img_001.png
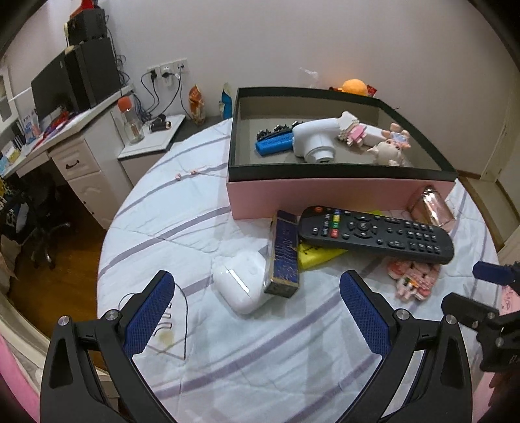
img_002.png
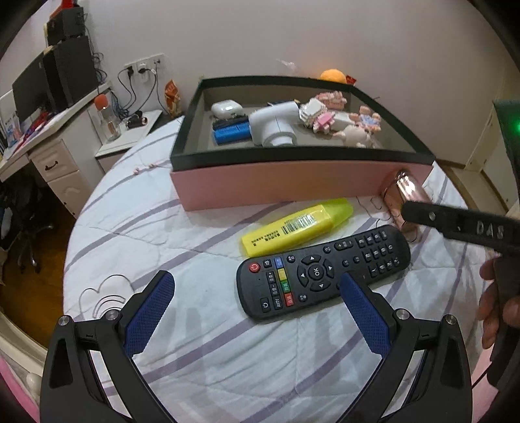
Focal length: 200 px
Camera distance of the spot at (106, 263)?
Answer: The camera is 13.6 centimetres from the spot at (106, 263).
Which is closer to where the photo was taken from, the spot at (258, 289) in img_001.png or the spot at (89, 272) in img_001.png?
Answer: Going with the spot at (258, 289) in img_001.png.
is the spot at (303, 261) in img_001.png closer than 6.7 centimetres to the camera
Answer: no
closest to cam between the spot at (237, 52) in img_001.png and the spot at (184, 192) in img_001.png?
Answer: The nearer one is the spot at (184, 192) in img_001.png.
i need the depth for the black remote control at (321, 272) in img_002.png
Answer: I'd estimate 12.9 centimetres.
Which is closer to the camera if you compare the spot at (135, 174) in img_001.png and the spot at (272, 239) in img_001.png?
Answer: Should be the spot at (272, 239) in img_001.png.
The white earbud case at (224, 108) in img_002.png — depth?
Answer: That's 26.3 centimetres.
